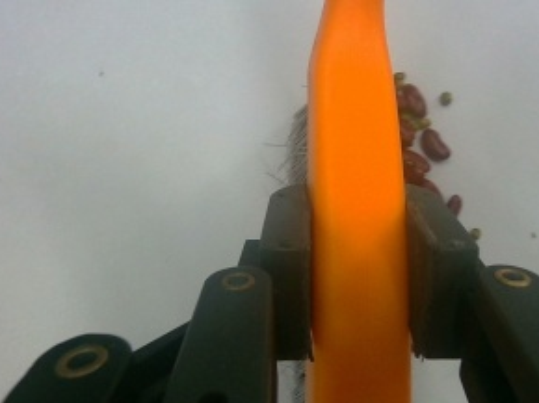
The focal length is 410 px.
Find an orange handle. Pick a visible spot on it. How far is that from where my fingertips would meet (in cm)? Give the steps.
Where the fingertips would meet: pixel (352, 246), depth: about 11.2 cm
Orange handle: pixel (357, 370), depth: about 8.2 cm
Forward = object depth - fingertip depth = 8.2 - 11.2 = -3.0 cm
Right of the fingertips: about -0.1 cm
Down from the fingertips: about 2.3 cm
Straight-line distance = sqrt(forward^2 + right^2 + down^2) = sqrt((-3.0)^2 + (-0.1)^2 + 2.3^2) = 3.8 cm
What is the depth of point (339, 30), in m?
0.09
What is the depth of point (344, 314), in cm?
8.3
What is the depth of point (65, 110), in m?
0.18
